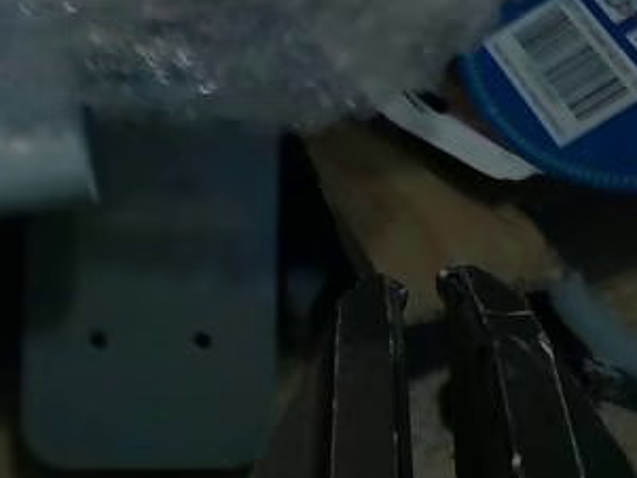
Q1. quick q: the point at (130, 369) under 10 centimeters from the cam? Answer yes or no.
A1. No

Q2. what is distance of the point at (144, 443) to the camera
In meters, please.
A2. 0.192 meters

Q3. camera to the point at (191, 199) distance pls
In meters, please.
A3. 0.193 meters

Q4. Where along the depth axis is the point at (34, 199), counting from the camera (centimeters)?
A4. 15.7 centimeters

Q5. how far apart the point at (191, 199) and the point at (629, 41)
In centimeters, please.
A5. 12.0 centimeters

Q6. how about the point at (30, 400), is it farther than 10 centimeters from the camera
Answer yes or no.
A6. Yes

